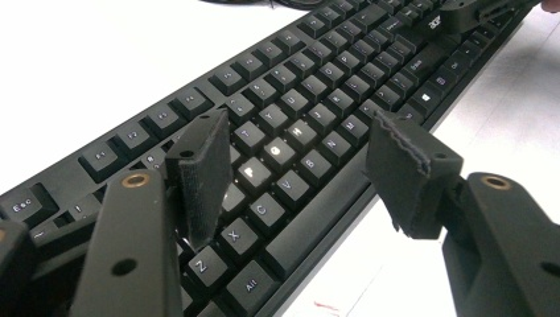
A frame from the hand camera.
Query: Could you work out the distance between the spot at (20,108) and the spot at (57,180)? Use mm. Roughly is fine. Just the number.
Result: 76
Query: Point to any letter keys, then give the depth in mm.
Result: (291,132), 166 mm
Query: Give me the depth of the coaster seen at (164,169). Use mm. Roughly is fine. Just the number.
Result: not in this picture
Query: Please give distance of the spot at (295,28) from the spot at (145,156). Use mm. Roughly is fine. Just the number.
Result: 143
